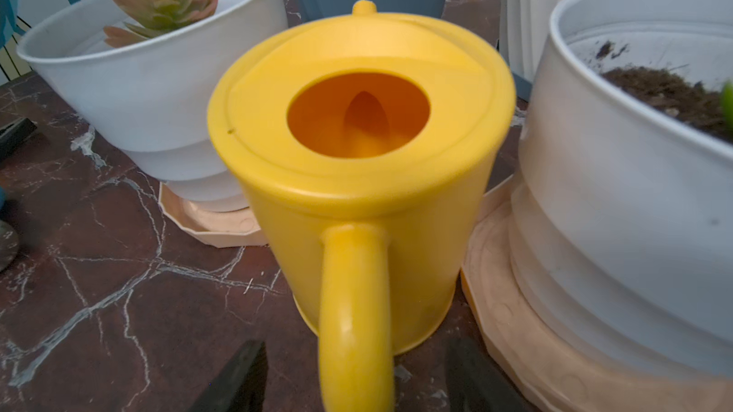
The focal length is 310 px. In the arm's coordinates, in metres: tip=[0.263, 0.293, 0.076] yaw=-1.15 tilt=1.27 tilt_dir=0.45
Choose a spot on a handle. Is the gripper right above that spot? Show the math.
Handle: pixel (352, 334)
Where the gripper would land: (356, 353)
Offset right in the picture ≈ 0.003 m
Offset up in the picture ≈ -0.010 m (measured in the arm's xy plane; from this camera angle, the point appears above the landing spot)
Picture right, in the arm's axes = (cos(yaw), sin(yaw)) = (cos(-1.15), sin(-1.15)) = (0.408, -0.913)
Picture up, in the arm's axes = (-sin(yaw), cos(yaw)) = (0.913, 0.408)
Move = offset right × picture right + offset up × picture up = 0.003 × (0.408, -0.913) + (-0.010) × (0.913, 0.408) = (-0.008, -0.007) m
New position = tip + move = (0.263, 0.293) + (-0.008, -0.007) = (0.255, 0.286) m
Length of the move = √((-0.008)² + (-0.007)²) = 0.011 m
Lined up (within 0.02 m)? 0.011 < 0.02, so yes
